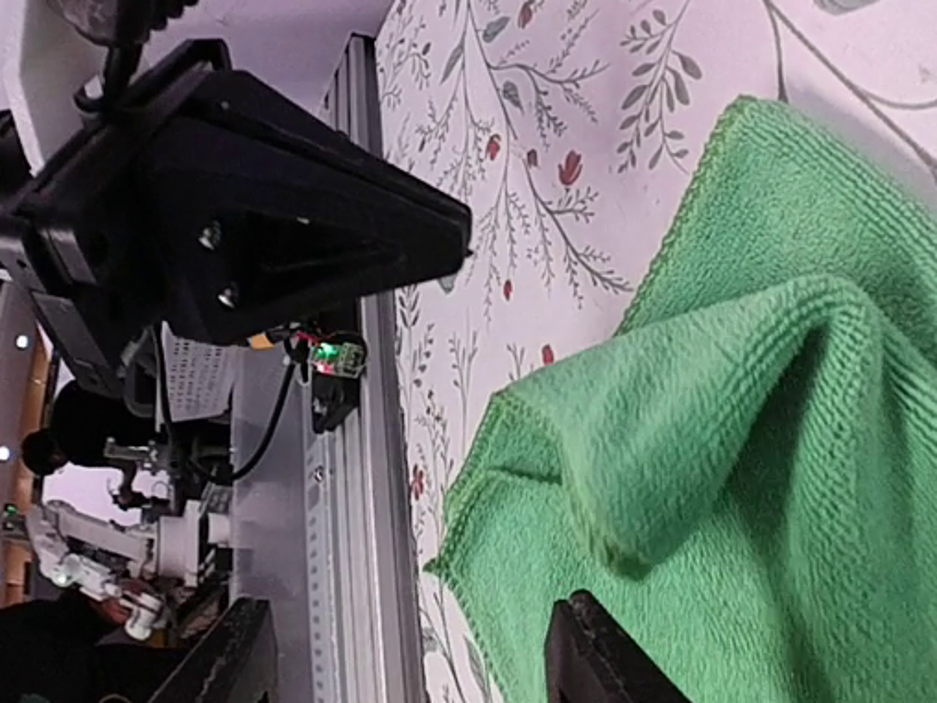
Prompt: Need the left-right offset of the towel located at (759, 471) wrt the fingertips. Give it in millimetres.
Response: right 59 mm

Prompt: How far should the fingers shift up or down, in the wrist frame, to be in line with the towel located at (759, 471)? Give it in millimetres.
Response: up 22 mm

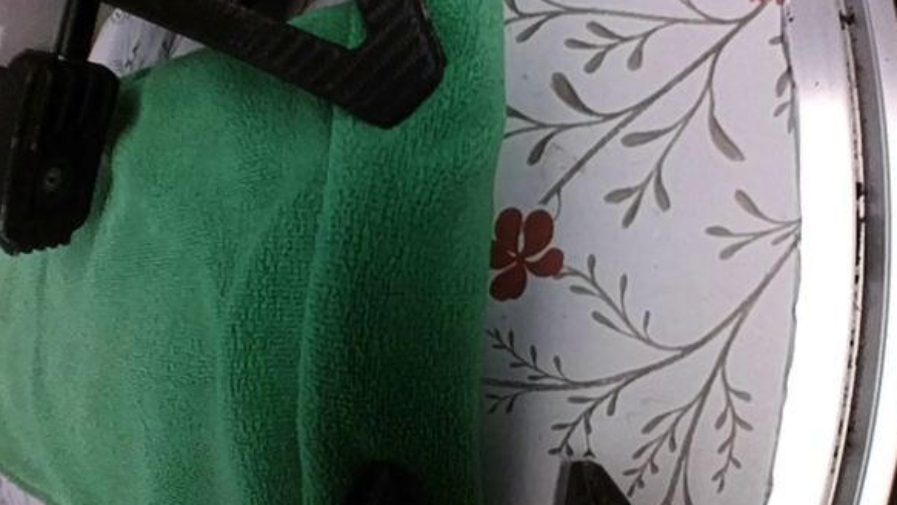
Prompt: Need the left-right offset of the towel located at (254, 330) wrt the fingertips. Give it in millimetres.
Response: left 47 mm

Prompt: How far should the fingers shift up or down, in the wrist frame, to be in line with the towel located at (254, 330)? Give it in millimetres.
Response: up 25 mm

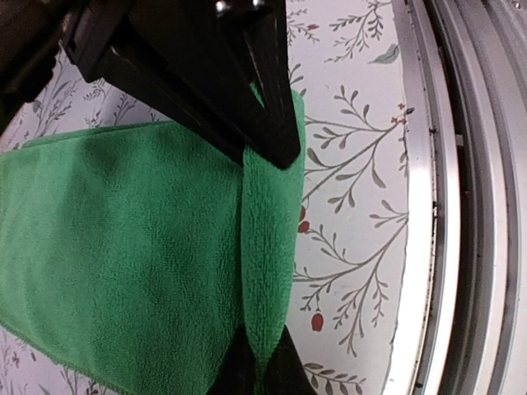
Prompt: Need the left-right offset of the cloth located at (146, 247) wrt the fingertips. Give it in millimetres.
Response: left 59 mm

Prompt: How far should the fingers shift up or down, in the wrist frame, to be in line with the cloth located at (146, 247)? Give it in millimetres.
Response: up 4 mm

